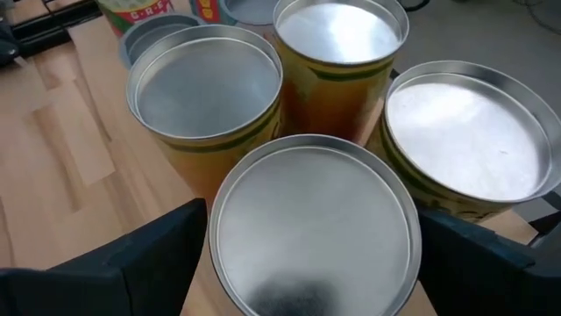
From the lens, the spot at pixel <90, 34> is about 11 in away.
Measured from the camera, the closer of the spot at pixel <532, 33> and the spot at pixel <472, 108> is the spot at pixel <472, 108>.
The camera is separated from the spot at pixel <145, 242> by 3 in.
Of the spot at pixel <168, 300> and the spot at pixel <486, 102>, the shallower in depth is the spot at pixel <168, 300>.
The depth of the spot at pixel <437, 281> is 3 in.
